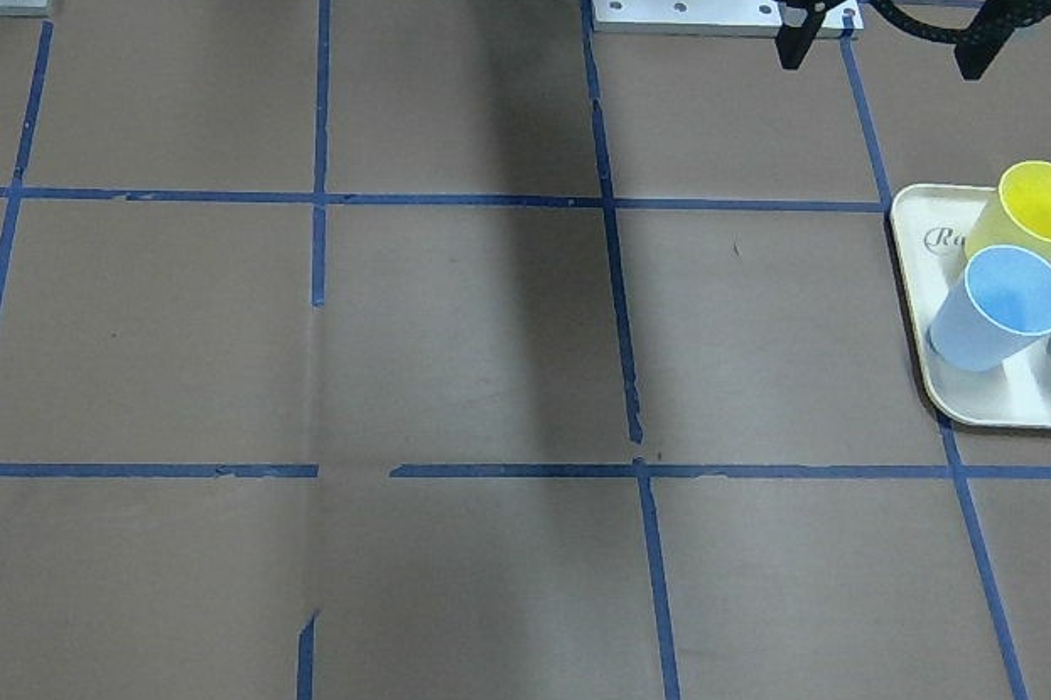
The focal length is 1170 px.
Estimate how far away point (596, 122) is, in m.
1.024
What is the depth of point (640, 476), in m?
0.862
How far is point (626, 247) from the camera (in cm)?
95.6
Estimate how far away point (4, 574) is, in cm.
80.2
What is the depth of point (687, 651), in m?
0.799
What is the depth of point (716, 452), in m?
0.872
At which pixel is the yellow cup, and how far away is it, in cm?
(1040, 206), 93.7 cm
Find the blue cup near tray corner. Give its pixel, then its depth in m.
(1004, 296), 0.905 m
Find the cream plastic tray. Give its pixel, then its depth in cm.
(933, 226), 98.1 cm
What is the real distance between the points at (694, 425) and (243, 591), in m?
0.353
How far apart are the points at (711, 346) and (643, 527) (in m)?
0.163
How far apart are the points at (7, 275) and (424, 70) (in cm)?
39.6
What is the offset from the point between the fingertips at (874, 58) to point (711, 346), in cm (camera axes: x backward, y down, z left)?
-34.0, 15.6, -0.7
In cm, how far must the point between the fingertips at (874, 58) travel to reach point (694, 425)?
37.4
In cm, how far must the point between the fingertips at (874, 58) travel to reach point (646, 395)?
37.4
